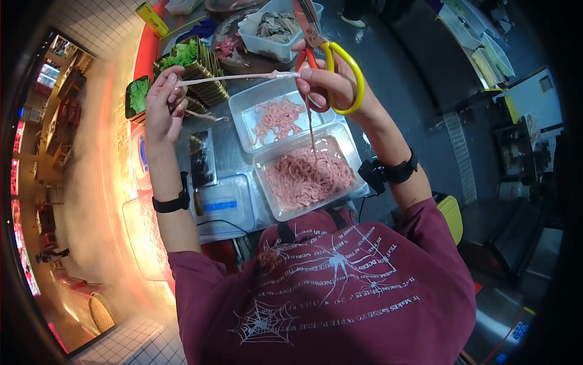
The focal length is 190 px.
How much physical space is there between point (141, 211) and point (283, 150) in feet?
2.26

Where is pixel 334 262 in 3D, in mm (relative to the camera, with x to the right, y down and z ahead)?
(88, 142, 286)

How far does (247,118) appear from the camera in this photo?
0.68 metres

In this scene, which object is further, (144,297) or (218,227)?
(144,297)

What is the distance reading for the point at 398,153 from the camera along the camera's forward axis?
0.25m

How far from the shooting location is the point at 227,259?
102.4 cm

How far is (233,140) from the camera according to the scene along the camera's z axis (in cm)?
67.3

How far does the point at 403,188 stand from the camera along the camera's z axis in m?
0.29

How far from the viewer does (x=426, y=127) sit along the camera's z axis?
1232 mm

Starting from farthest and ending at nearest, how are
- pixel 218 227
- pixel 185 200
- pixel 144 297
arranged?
pixel 144 297, pixel 218 227, pixel 185 200

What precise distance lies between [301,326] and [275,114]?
63.4 cm

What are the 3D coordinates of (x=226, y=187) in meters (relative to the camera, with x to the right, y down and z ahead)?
(-0.210, 0.036, 0.674)

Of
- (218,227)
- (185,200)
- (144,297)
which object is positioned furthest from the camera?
(144,297)

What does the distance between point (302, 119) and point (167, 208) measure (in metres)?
0.54

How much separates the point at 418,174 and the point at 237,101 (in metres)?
0.66

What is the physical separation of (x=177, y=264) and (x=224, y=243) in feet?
2.58

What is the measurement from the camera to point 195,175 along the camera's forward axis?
0.67 meters

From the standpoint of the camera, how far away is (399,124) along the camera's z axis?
4.577ft

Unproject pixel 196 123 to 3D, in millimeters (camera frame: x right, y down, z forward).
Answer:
(-370, -233, 710)

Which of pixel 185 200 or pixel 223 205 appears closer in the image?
pixel 185 200

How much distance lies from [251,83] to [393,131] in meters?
0.63

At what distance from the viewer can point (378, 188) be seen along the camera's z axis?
0.32m
